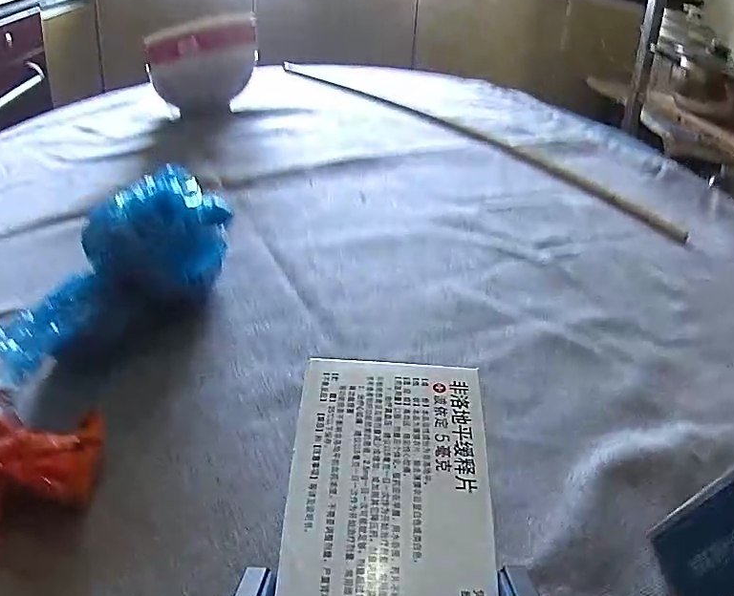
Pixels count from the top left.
- camera to point [606, 523] distance pls
Use centimetres. A rough figure will do.
- 19 centimeters
- Is it the case that point [367, 36] is closer to the camera than point [519, 332]? True or false?
- false
- How far does point [668, 215] sit from point [519, 332]? Use centimetres. A rough figure will do.
- 24 centimeters
- depth check: point [559, 456] vs point [668, 215], which is farther
- point [668, 215]
- Looking at this photo, what's the depth of point [536, 302]? Use centimetres. A rough figure will do.
- 30 centimeters
